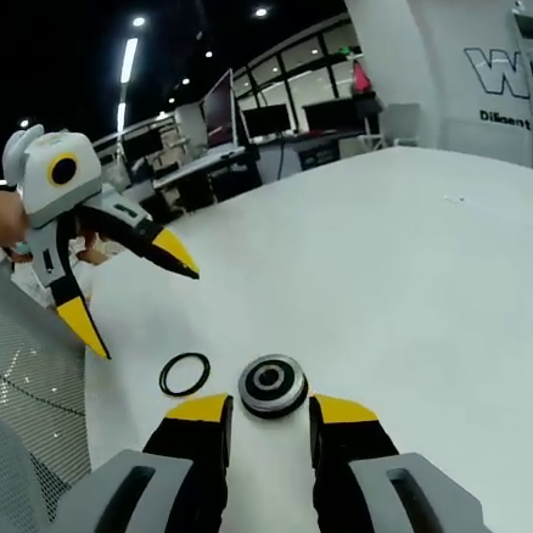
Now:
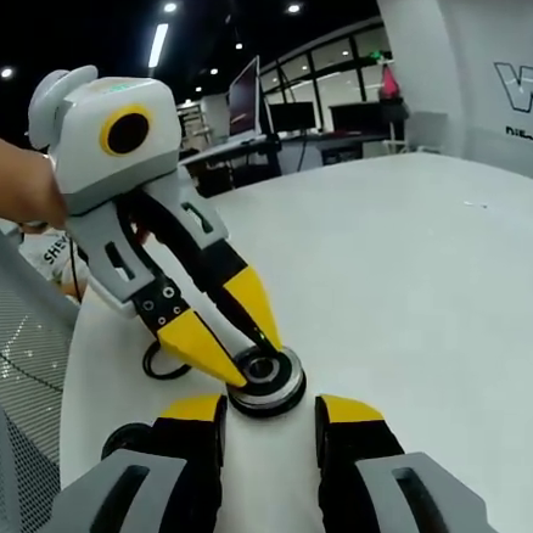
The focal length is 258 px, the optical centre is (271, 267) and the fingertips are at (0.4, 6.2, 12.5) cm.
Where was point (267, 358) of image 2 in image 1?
[273, 367]
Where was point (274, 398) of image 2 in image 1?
[280, 402]
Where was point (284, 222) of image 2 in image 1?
[270, 233]
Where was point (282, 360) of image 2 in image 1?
[286, 369]
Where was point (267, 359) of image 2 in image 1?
[273, 368]
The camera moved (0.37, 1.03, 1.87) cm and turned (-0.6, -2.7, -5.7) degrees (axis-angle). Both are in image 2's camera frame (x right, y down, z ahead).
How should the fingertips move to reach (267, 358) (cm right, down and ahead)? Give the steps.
Same point in image 1: (273, 367)
Lens distortion: small
Corrected for the turn = (273, 367) rotated by (0.6, 2.7, 5.7) degrees = (275, 364)
Parallax in x = 275 - 267 = 8 px, too small to triangulate
Depth by eye ~ 13.2 cm
Right of the camera = (x - centre x) * depth / focal length = (267 - 271) * 13.2 / 258 = -0.2 cm
Down from the camera = (y - centre y) * depth / focal length = (358 - 267) * 13.2 / 258 = 4.7 cm
From the fingertips = (right, down, depth) - fingertips = (-0.2, 4.7, 13.2) - (0.4, 6.2, 12.5) = (-0.6, -1.5, 0.7) cm
Between the fingers? maybe
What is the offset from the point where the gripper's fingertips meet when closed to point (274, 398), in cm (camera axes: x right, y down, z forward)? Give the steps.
Same point in image 1: (280, 402)
Lens distortion: too large to triangulate
Depth by eye ~ 11.4 cm
Right of the camera ~ 0.2 cm
Down from the camera ~ 6.3 cm
From the fingertips = (right, down, depth) - fingertips = (0.2, 6.3, 11.4) - (0.4, 6.2, 12.5) = (-0.2, 0.1, -1.1) cm
Between the fingers? yes
